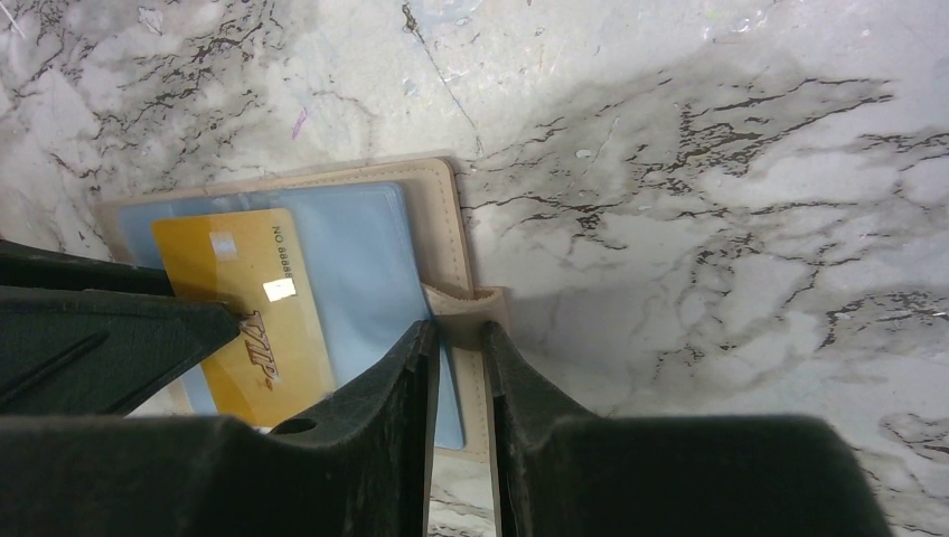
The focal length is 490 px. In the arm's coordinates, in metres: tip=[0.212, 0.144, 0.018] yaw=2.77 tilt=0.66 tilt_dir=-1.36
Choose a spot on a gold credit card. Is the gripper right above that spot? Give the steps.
Gold credit card: at (232, 256)
Where the gripper would land: (463, 330)
Gap right in the picture ≈ -0.079 m
Gap up in the picture ≈ 0.019 m
Picture right, in the arm's axes = (cos(yaw), sin(yaw)) = (cos(2.77), sin(2.77)) = (-0.932, 0.363)
Picture up, in the arm's axes = (-sin(yaw), cos(yaw)) = (-0.363, -0.932)
Move = gap right × picture right + gap up × picture up = -0.079 × (-0.932, 0.363) + 0.019 × (-0.363, -0.932) = (0.067, -0.046) m
New position = tip + move = (0.212, 0.144) + (0.067, -0.046) = (0.279, 0.098) m
Distance to move = √(0.067² + (-0.046)²) = 0.081 m
Lined up (within 0.02 m)? 0.081 ≥ 0.02, so no
